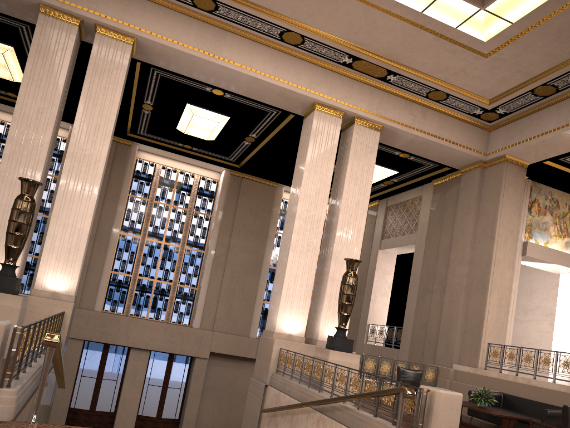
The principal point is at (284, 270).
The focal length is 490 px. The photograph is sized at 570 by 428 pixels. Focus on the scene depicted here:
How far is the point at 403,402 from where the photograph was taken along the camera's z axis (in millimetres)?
5481

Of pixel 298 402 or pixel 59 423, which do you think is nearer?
pixel 298 402

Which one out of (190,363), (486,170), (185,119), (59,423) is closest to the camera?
(486,170)

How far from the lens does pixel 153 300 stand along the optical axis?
55.2 ft

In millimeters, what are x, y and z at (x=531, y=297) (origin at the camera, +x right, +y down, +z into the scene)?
(8734, 955, 17390)

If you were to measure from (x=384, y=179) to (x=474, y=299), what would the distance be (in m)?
5.45

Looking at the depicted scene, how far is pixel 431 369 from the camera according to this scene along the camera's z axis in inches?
491

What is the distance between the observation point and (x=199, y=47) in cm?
1012

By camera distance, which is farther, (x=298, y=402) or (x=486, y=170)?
(x=486, y=170)

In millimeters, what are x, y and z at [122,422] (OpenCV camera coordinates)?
(-5146, 4826, 15553)

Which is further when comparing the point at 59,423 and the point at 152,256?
the point at 152,256

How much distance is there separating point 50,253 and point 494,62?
31.4 ft

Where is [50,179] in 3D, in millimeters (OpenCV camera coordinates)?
(-7594, -2955, 15910)

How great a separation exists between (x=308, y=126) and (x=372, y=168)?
1792 millimetres

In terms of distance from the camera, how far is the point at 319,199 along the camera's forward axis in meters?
11.1

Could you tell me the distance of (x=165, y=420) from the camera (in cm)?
1630

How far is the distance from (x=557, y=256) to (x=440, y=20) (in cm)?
752

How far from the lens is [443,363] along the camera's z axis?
40.8 ft

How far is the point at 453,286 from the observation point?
12.7 m

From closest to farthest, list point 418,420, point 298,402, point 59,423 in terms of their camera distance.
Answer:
1. point 418,420
2. point 298,402
3. point 59,423

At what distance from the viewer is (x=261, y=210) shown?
57.9ft

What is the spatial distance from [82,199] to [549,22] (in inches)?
358

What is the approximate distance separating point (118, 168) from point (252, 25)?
25.5 feet
